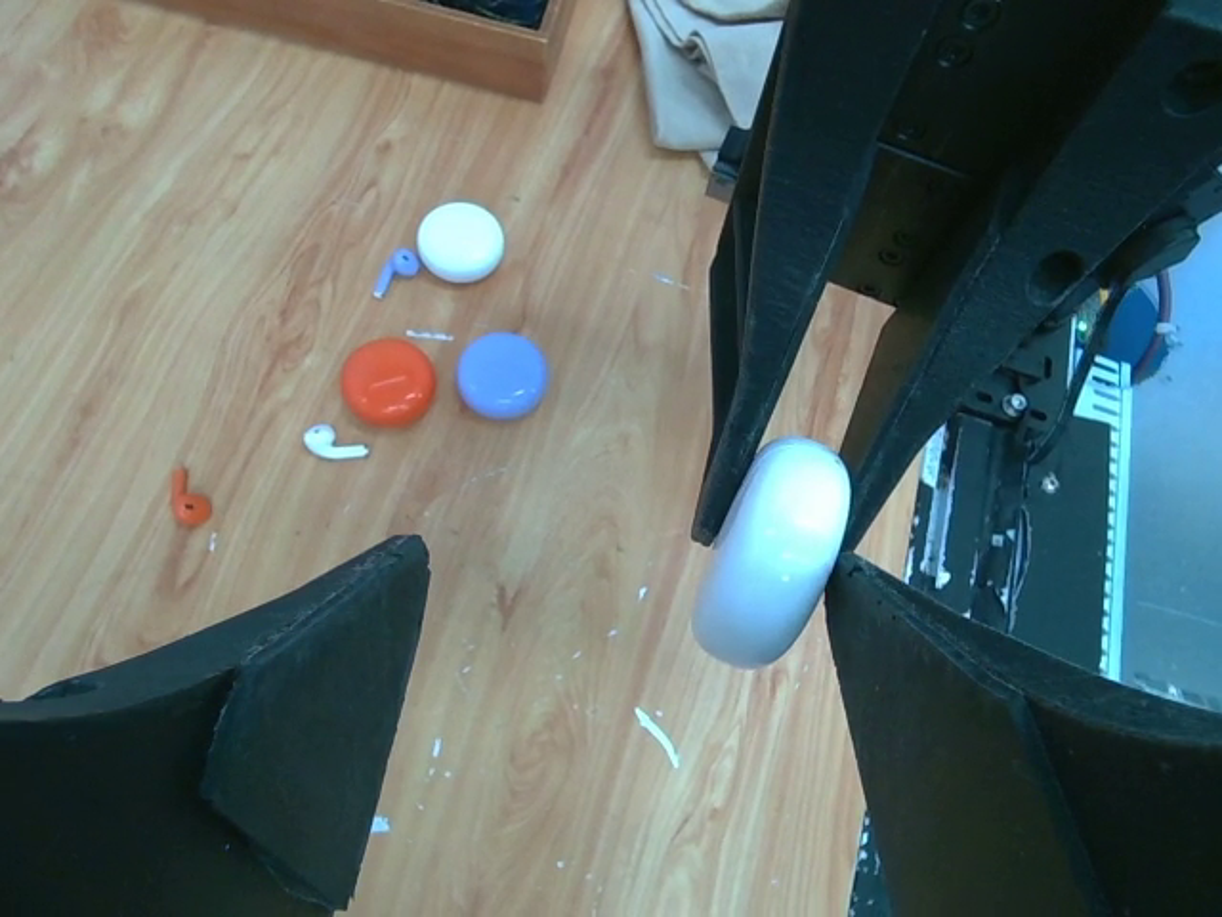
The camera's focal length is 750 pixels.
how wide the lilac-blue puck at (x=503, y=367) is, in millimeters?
roughly 48 mm
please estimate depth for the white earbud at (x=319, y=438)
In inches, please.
roughly 15.3 in
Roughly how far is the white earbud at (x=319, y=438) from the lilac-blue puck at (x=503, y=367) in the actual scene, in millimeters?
roughly 102 mm
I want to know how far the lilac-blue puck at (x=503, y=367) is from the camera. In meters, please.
roughly 0.403 m
